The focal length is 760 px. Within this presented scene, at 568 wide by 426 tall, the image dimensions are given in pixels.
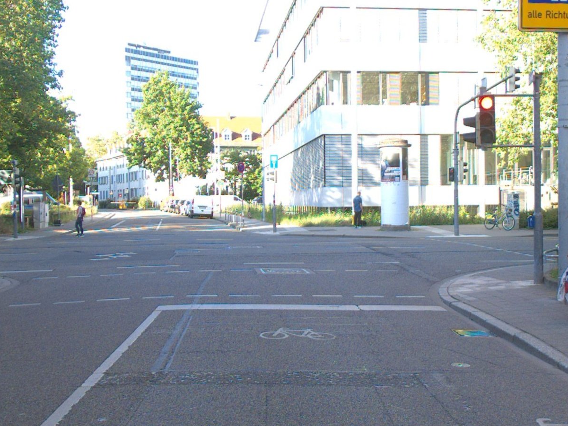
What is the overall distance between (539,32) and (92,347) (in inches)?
297

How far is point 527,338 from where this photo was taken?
8.61m

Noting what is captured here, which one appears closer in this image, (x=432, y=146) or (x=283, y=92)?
(x=432, y=146)

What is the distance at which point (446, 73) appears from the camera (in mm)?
47769

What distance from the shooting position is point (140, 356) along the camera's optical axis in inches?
305

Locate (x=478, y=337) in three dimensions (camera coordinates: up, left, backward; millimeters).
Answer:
(-1411, -2322, -9065)

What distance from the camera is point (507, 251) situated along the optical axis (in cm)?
2184

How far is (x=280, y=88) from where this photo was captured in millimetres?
74141

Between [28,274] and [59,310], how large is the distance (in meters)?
6.05

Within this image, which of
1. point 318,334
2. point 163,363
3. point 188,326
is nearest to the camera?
point 163,363

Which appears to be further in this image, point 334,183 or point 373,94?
point 373,94

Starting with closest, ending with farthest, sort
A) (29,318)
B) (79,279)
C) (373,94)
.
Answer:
(29,318) < (79,279) < (373,94)

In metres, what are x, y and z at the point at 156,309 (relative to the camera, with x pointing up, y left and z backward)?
(-1.33, 1.84, -11.15)

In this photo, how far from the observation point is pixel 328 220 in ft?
135

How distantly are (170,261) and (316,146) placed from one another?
31.5 metres

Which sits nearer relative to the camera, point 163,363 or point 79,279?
point 163,363

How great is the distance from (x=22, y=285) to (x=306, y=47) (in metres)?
41.5

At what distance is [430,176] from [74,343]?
134 ft

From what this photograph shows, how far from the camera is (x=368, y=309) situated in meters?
11.2

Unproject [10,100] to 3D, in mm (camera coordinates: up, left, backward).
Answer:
(6171, 15691, -44147)

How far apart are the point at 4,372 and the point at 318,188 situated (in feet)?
137

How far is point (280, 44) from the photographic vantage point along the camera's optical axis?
7418cm

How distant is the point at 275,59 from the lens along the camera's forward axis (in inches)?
3098
